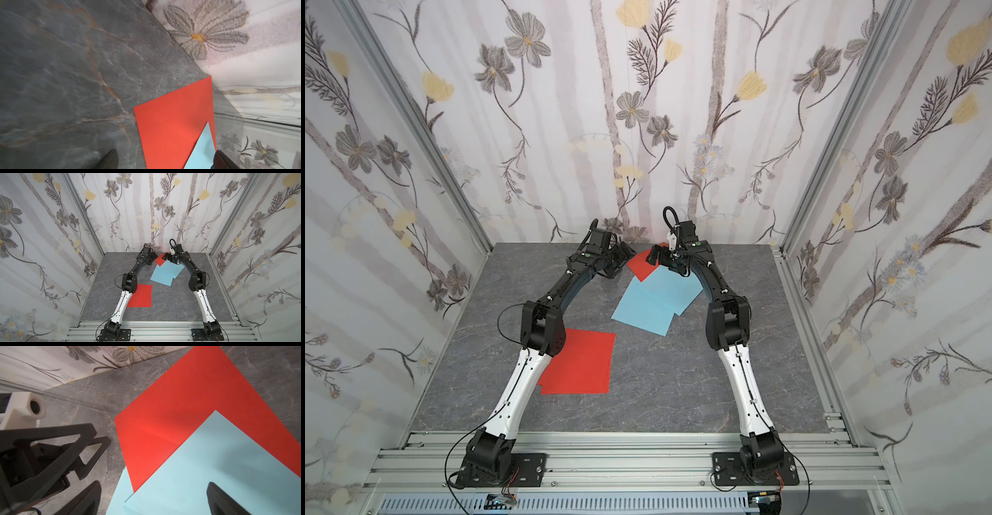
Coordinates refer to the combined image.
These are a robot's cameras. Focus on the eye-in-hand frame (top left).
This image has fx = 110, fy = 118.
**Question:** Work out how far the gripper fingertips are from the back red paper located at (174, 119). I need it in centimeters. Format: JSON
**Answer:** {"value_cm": 6.0}

